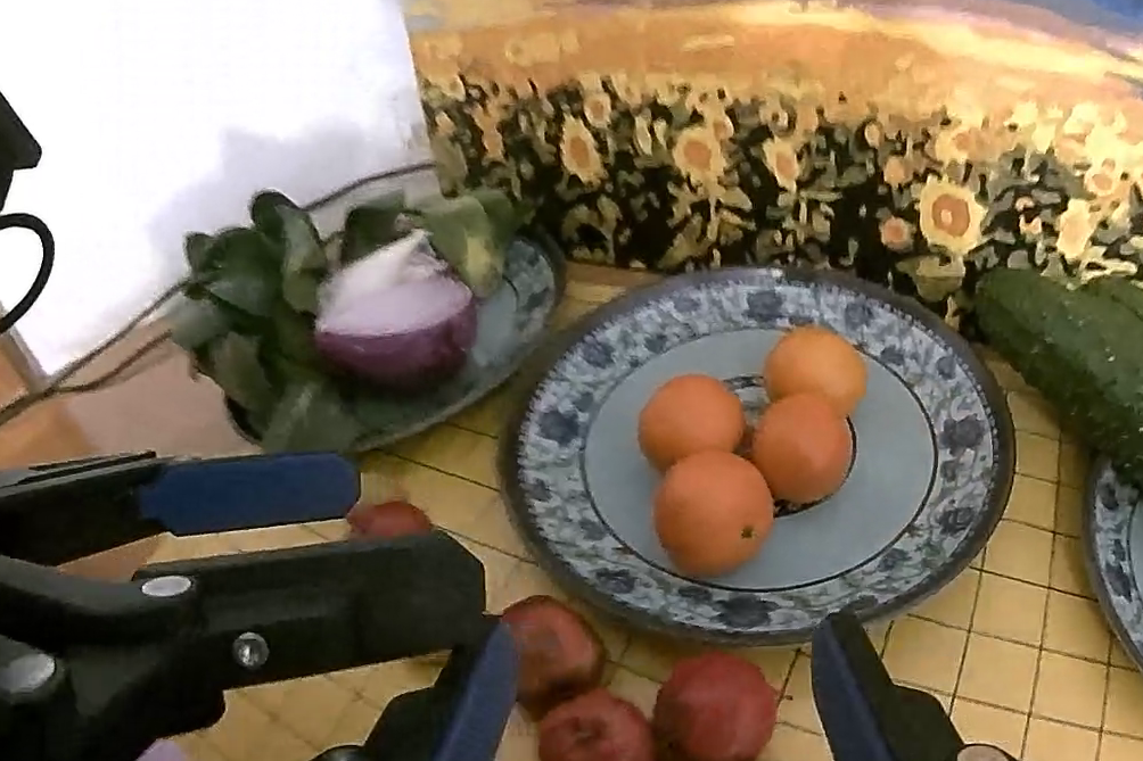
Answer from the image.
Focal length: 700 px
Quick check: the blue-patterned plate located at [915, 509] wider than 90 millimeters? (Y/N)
Y.
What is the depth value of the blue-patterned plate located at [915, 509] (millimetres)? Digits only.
218
